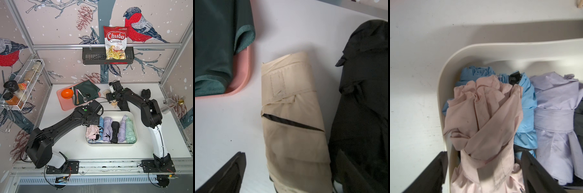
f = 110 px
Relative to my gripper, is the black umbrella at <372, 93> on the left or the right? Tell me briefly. Right, no doubt.
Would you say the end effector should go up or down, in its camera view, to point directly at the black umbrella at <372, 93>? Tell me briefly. In the picture, up.
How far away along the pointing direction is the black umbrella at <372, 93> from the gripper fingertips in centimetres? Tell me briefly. Estimated 3.0 centimetres.
